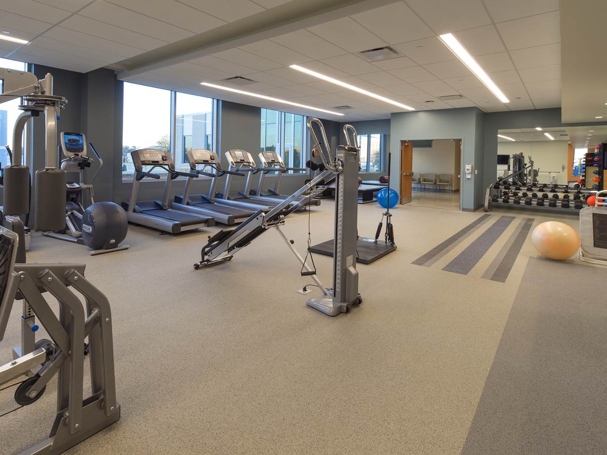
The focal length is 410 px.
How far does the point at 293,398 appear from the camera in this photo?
2.16m

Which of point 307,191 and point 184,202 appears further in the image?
point 184,202

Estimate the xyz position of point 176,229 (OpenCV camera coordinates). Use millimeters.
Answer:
(-1962, 36, 6275)

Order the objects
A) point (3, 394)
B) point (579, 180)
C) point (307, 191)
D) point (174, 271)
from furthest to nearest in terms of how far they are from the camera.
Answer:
point (579, 180), point (174, 271), point (307, 191), point (3, 394)

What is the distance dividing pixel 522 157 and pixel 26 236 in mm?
13292

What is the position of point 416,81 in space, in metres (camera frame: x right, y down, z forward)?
(2.01, -2.61, 7.48)

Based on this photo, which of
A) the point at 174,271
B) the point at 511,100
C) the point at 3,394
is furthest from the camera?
the point at 511,100

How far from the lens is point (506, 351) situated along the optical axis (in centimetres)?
279

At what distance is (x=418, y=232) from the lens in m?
7.38

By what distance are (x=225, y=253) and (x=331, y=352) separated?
271 cm

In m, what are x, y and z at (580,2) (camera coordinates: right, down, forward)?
(2.24, -1.83, 3.46)

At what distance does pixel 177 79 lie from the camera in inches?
299

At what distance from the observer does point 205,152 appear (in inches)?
314

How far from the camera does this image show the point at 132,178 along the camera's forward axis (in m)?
8.52

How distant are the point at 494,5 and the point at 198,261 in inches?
163

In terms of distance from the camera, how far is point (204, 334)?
292 centimetres

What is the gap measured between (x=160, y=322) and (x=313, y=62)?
15.4 ft

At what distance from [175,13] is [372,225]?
5.07m

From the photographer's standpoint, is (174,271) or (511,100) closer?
(174,271)

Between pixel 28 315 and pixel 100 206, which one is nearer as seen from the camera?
pixel 28 315

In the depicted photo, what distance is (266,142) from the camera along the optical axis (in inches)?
473

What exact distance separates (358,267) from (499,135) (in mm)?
14448

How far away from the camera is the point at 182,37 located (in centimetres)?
520
